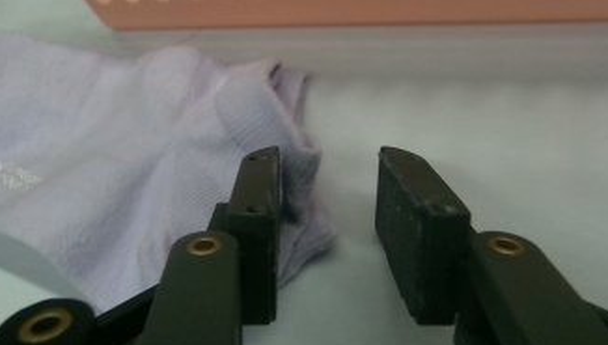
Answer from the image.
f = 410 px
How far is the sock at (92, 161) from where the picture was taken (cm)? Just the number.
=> 11.8
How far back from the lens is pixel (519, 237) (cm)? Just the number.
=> 6.9
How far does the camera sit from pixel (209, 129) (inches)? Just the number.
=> 4.4
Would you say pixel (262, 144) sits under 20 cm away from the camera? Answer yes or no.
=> yes
